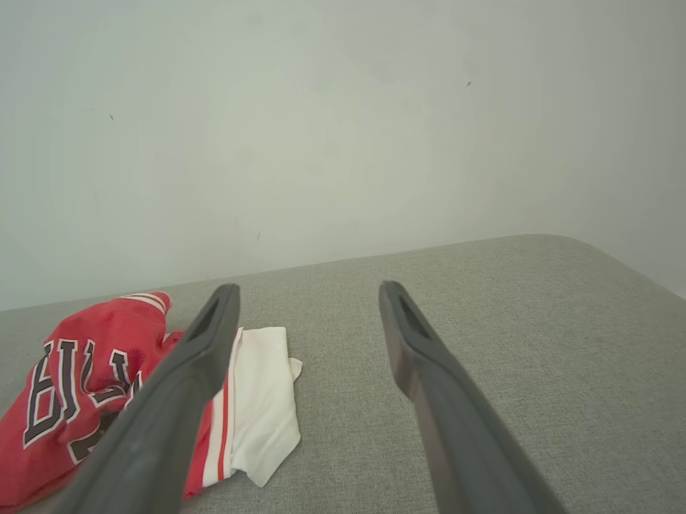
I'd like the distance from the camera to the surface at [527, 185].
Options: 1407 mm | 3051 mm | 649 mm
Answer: 649 mm
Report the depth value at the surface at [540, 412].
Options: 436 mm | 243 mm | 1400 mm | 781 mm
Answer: 243 mm
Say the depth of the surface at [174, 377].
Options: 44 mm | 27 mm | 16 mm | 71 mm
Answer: 71 mm
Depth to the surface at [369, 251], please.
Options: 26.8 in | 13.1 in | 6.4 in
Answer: 26.8 in
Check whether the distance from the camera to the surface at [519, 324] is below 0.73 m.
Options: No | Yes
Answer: Yes
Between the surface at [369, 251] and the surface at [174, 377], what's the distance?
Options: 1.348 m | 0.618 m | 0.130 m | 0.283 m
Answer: 0.618 m
